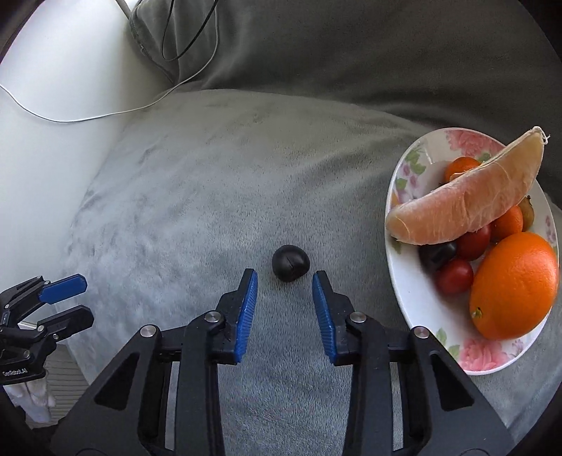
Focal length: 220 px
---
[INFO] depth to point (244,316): 0.082 m
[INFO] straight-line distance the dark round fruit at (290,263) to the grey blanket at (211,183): 0.110 m
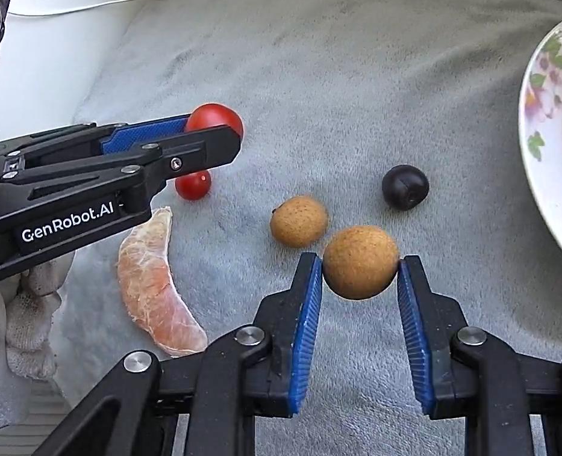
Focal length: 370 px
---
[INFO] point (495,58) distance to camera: 0.176 m
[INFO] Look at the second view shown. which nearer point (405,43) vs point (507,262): point (507,262)
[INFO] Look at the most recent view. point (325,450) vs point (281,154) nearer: point (325,450)
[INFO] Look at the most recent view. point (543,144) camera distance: 0.135 m
